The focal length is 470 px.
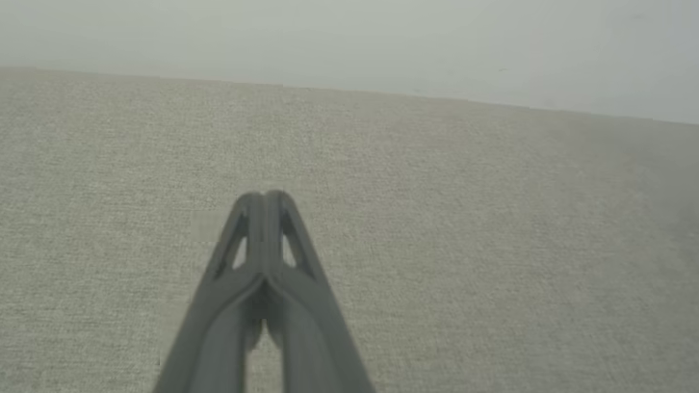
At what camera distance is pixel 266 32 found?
0.58m

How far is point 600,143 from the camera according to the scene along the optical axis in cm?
45.7

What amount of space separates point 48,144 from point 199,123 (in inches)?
4.40

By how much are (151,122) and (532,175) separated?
0.30 m

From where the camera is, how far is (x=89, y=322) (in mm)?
206

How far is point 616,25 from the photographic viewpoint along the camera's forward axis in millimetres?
662

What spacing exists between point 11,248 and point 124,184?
7.6 centimetres

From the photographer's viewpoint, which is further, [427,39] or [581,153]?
[427,39]

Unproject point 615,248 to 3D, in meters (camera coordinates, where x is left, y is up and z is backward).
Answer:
(-0.169, -0.032, -0.328)

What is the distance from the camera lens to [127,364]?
0.644 feet

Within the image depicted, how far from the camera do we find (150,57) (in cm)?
56.8

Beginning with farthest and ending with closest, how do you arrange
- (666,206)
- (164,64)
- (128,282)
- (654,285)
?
(164,64) → (666,206) → (654,285) → (128,282)

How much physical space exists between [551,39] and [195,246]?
23.02 inches

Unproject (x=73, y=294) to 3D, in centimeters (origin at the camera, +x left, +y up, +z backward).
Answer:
(13.4, -4.8, -21.5)

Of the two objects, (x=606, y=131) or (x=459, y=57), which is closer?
(x=606, y=131)

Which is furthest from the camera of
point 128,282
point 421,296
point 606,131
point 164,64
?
point 164,64

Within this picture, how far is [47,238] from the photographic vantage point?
236 mm

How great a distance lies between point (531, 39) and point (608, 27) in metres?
0.10

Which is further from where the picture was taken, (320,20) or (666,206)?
(320,20)

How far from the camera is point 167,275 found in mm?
235

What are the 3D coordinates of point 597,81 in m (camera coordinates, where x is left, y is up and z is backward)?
(-0.349, 0.165, -0.710)

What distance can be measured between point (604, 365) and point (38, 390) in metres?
0.26

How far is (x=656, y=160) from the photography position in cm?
45.1
